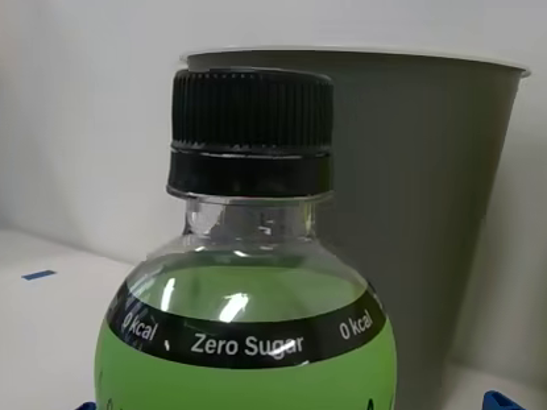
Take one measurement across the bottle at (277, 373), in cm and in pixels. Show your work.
True size: about 5.7 cm
Edge pixels: (95, 373), (396, 373)
Size in the image = 396 - 95 = 301 px
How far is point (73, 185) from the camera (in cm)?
68.7
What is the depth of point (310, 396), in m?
0.083
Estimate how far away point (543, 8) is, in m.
0.333
